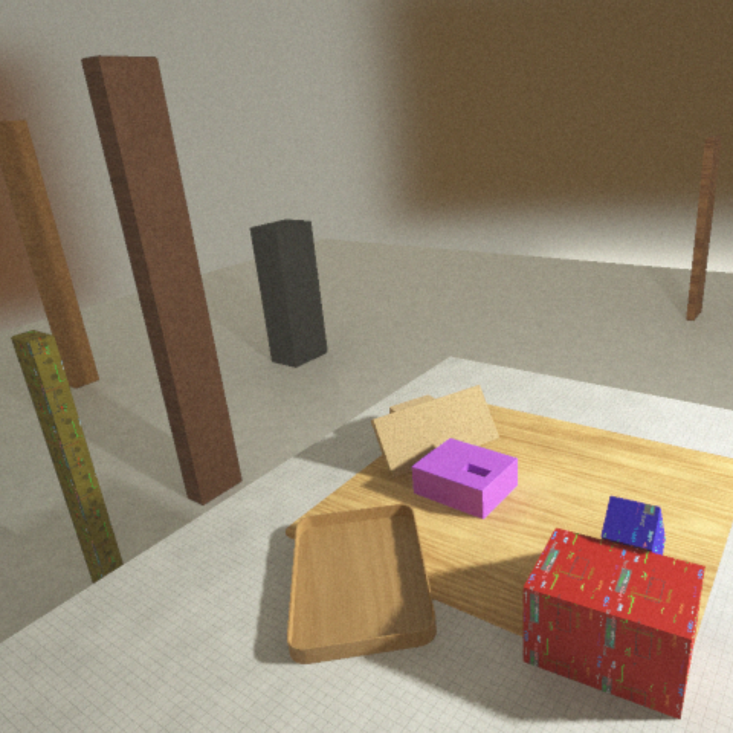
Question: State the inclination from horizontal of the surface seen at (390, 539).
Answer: 0°.

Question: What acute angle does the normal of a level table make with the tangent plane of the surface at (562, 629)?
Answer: 0°.

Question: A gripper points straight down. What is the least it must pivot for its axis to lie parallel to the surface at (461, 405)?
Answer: 33°.

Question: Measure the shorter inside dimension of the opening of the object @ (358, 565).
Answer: 130 mm.

